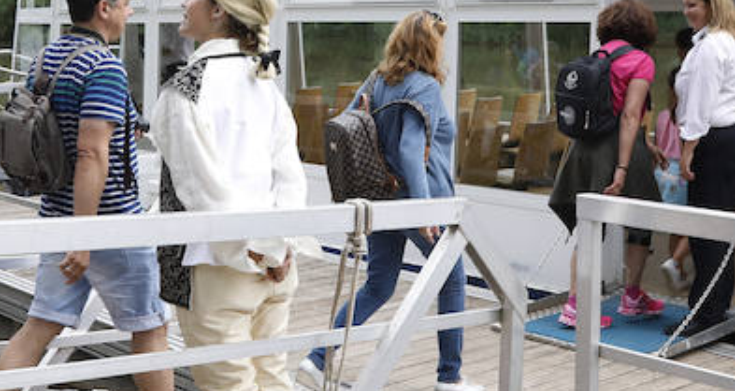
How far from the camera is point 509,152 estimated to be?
784 centimetres

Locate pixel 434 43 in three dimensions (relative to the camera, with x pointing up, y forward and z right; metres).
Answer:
(0.61, 5.43, 0.27)

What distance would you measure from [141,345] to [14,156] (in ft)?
2.31

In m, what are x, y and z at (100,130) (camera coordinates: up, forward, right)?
(0.20, 3.99, -0.80)

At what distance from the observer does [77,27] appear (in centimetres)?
415

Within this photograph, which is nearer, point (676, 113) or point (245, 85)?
point (245, 85)

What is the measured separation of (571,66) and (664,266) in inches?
65.7

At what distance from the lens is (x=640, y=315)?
23.2 feet

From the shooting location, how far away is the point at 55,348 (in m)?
4.69

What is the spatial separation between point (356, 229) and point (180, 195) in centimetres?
52

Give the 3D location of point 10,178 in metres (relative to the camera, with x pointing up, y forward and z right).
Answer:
(0.05, 4.17, -1.12)

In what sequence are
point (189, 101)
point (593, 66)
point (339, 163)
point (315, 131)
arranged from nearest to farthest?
point (189, 101) → point (339, 163) → point (593, 66) → point (315, 131)

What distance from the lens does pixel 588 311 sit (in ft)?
14.1

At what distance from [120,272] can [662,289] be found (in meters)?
4.30

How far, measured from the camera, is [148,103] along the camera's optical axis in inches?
425

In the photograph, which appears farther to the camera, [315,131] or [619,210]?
[315,131]

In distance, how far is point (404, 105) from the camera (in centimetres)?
541

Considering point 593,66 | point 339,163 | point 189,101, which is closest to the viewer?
point 189,101

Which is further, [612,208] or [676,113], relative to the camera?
[676,113]

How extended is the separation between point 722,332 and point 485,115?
204cm

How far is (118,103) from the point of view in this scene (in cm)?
406

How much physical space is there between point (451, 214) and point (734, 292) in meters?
3.64

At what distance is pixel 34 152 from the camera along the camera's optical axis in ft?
13.4
